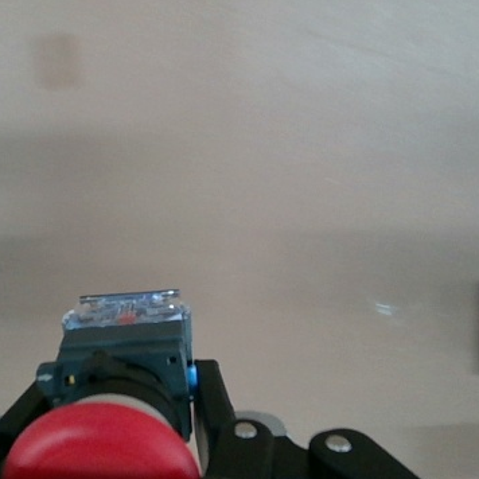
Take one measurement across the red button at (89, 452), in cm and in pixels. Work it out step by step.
Actual size ≈ 3.5 cm
Endpoints: (10, 452), (190, 452)
Apparent size = 190 - 10 = 180 px
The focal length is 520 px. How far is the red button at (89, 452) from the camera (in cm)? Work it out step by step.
Depth = focal length * actual size / apparent size = 520 * 3.5 / 180 = 10.1 cm
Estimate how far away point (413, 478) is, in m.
0.098
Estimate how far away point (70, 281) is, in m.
0.319
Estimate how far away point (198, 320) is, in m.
0.321
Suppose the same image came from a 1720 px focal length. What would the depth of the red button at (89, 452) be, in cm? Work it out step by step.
Depth = focal length * actual size / apparent size = 1720 * 3.5 / 180 = 33.4 cm
